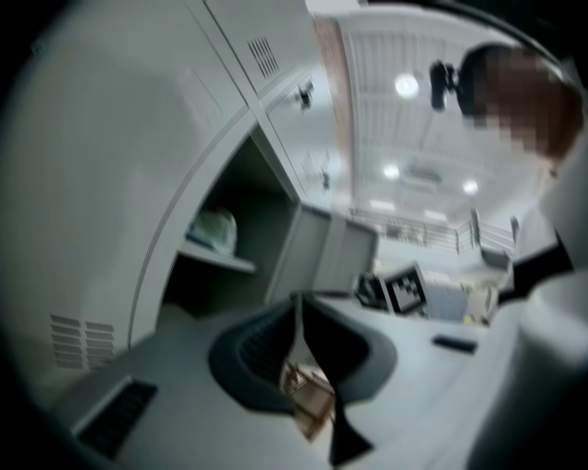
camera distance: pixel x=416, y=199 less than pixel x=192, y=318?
Nope.
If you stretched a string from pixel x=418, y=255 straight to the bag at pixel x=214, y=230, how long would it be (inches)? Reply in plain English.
The bag at pixel x=214, y=230 lies at a distance from pixel x=418, y=255 of about 224 inches.
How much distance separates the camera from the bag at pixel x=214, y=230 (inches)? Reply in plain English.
From where the picture was taken, the bag at pixel x=214, y=230 is about 13 inches away.
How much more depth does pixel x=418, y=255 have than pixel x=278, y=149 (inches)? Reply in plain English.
Subtracting the depth of pixel x=278, y=149 from that of pixel x=418, y=255 gives 145 inches.
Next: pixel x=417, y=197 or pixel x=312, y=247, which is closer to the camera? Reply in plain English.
Of pixel x=417, y=197 and pixel x=312, y=247, the shallower in depth is pixel x=312, y=247.
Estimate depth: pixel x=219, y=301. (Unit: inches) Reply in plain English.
The camera's distance to pixel x=219, y=301 comes out to 16 inches.
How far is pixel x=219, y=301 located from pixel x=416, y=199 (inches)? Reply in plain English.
The distance of pixel x=219, y=301 from pixel x=416, y=199 is about 260 inches.
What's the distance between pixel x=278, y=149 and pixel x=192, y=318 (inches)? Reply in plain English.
From pixel x=278, y=149 to pixel x=192, y=318 it is 19 inches.
